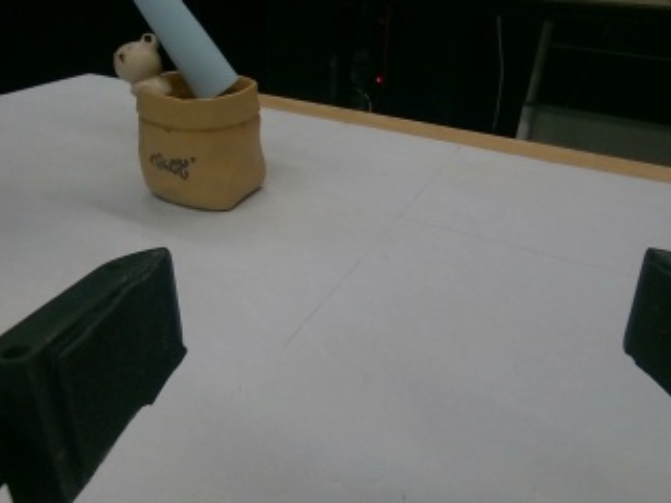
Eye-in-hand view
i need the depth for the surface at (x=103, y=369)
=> Roughly 6.6 cm from the viewpoint.
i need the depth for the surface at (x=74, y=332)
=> Roughly 6.2 cm from the viewpoint.
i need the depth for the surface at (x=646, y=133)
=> Roughly 139.5 cm from the viewpoint.
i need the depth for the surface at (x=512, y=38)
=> Roughly 145.9 cm from the viewpoint.
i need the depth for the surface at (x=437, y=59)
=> Roughly 162.7 cm from the viewpoint.
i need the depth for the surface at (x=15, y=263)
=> Roughly 27.0 cm from the viewpoint.
